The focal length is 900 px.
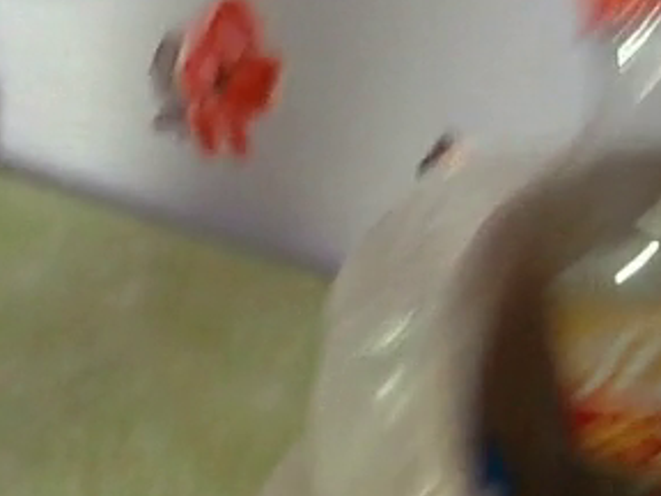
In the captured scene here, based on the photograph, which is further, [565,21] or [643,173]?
[565,21]

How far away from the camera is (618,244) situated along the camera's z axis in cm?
25.8

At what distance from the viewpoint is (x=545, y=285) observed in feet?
0.864

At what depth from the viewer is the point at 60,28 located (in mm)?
598

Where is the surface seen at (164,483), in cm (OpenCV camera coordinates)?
(-9.3, 13.2, 48.7)

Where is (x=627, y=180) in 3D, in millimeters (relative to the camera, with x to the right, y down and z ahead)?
(78, -17, 260)

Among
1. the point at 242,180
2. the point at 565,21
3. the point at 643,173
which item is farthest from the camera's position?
the point at 242,180

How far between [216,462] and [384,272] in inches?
11.60

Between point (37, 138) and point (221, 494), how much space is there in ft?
1.052

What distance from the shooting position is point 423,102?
0.568m

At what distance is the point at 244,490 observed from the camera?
0.495 meters

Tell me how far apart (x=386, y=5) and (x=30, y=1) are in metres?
0.236

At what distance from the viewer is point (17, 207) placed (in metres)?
0.630

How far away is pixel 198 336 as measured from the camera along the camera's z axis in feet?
1.883

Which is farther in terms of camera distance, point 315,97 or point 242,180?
point 242,180

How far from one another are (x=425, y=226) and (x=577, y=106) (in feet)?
1.057

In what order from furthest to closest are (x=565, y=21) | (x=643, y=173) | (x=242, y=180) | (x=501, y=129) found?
1. (x=242, y=180)
2. (x=501, y=129)
3. (x=565, y=21)
4. (x=643, y=173)

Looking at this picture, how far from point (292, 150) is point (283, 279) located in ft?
0.289

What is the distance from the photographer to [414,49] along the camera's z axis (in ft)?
1.803

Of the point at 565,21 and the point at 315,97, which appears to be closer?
the point at 565,21

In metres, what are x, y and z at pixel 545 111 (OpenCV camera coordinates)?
(0.120, -0.077, 0.553)

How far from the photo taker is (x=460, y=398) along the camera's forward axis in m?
0.211

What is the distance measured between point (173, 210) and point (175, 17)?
0.149m
